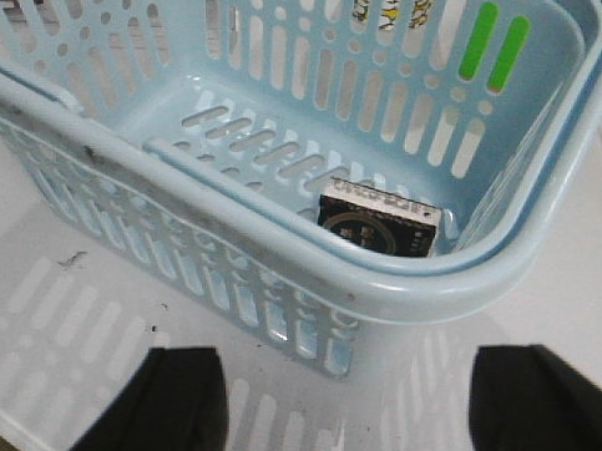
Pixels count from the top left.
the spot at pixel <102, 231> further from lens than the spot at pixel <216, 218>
yes
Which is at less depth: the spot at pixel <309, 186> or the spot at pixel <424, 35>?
the spot at pixel <424, 35>
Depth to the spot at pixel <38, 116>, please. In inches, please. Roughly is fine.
9 inches
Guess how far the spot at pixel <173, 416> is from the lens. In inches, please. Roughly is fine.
4 inches
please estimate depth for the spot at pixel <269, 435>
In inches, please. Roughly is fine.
14 inches
